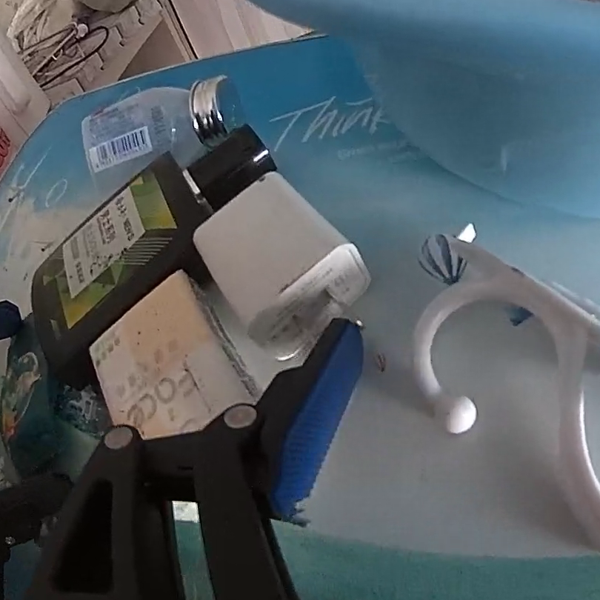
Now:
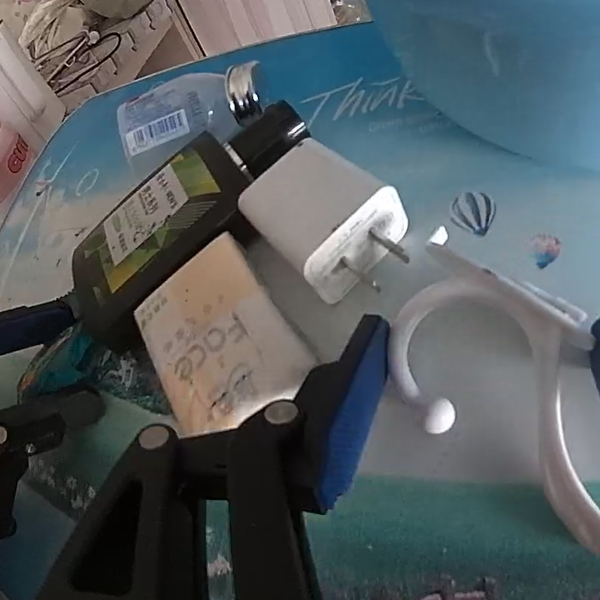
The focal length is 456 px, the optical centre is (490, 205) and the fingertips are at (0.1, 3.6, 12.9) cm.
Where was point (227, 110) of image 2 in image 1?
[191, 129]
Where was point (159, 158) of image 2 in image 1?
[121, 179]
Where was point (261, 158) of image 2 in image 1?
[221, 190]
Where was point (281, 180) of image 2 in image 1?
[238, 220]
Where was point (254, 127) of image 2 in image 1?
[216, 153]
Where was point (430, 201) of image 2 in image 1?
[399, 241]
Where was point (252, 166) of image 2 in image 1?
[212, 198]
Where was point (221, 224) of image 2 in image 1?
[176, 263]
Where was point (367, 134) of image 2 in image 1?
[336, 161]
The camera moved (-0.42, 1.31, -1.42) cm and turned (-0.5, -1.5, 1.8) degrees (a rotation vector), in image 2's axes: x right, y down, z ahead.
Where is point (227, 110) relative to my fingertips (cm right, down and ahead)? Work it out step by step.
Match in image 1: (191, 129)
Lens distortion: too large to triangulate
Depth by eye ≈ 17.4 cm
Right of the camera ≈ -11.6 cm
Down from the camera ≈ -4.2 cm
From the fingertips = (right, down, depth) - fingertips = (-11.6, -4.2, 17.4) - (0.1, 3.6, 12.9) = (-11.7, -7.8, 4.5) cm
Is that point where the fingertips would close? no
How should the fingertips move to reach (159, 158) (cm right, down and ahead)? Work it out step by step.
Match in image 1: (121, 179)
Lens distortion: too large to triangulate
Depth by eye ≈ 17.3 cm
Right of the camera ≈ -15.7 cm
Down from the camera ≈ -2.2 cm
From the fingertips = (right, down, depth) - fingertips = (-15.7, -2.2, 17.3) - (0.1, 3.6, 12.9) = (-15.8, -5.8, 4.4) cm
Is that point where the fingertips would close? no
